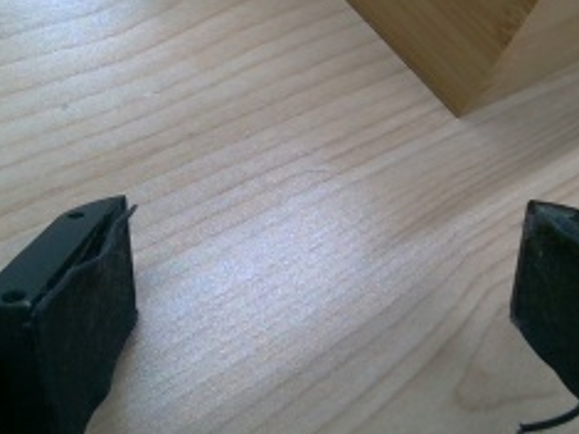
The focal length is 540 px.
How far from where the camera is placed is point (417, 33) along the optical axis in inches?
5.74

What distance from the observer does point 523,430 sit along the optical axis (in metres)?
0.11

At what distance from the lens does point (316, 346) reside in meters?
0.11

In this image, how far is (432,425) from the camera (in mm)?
104

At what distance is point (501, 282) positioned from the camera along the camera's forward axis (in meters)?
0.12

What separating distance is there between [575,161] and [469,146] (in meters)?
0.03

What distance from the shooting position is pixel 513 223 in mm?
132

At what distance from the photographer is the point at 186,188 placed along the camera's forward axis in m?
0.12

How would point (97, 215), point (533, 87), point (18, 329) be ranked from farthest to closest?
1. point (533, 87)
2. point (97, 215)
3. point (18, 329)

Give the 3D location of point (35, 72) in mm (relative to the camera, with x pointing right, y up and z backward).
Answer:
(-62, 35, -129)

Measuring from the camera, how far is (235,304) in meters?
0.11

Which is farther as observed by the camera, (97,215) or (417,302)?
(417,302)

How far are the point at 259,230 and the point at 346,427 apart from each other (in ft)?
0.15

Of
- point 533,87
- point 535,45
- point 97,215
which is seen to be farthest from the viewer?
point 533,87

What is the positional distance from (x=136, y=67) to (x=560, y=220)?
0.10 meters

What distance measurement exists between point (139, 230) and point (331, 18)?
87mm

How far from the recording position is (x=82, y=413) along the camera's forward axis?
0.07m

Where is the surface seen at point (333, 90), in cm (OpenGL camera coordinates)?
(1.2, 3.4, -14.3)

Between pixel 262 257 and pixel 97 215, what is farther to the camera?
pixel 262 257

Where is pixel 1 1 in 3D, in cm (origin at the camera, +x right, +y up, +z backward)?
(-7.6, 5.7, -13.9)

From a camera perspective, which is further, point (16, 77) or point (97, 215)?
point (16, 77)

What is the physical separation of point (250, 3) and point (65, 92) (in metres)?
0.06

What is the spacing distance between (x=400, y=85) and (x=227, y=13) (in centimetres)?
5.2
